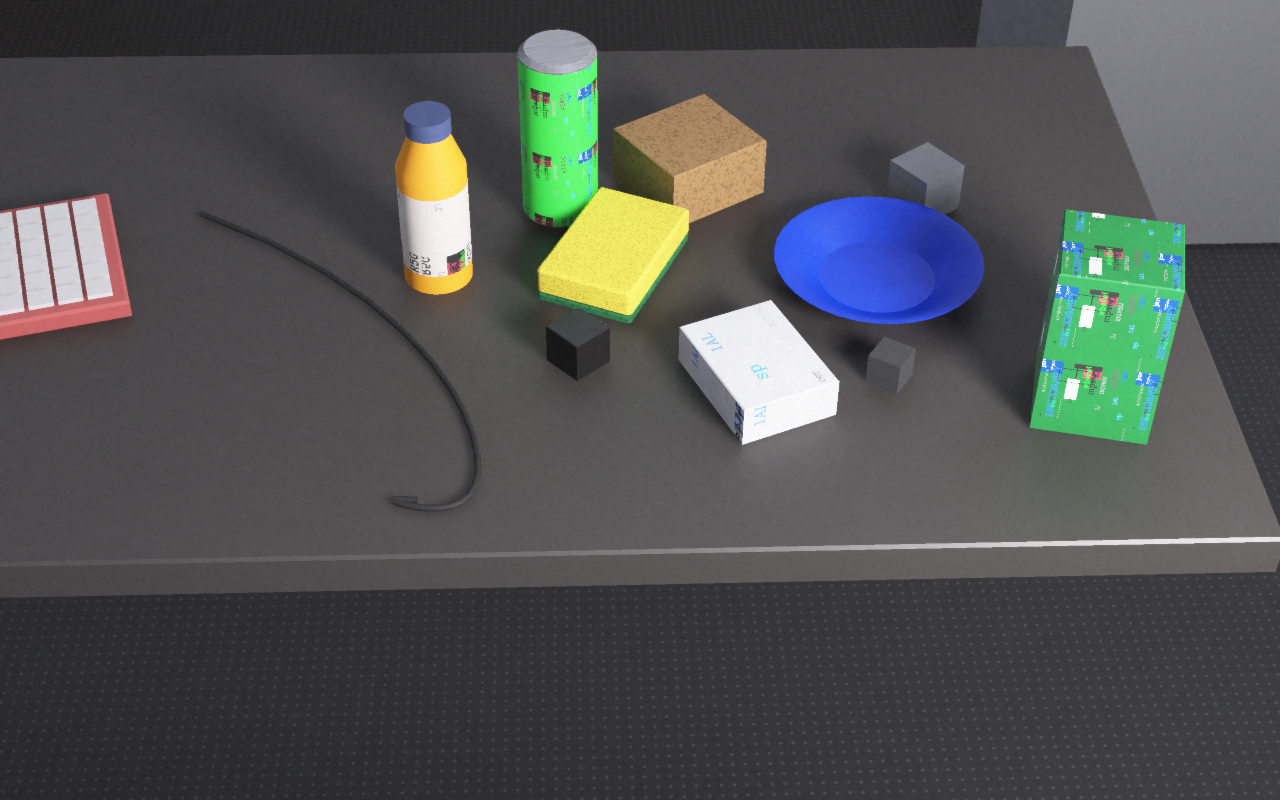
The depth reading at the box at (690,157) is 1.36 meters.
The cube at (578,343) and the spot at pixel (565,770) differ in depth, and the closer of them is the cube at (578,343).
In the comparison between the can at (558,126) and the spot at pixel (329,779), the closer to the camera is the can at (558,126).
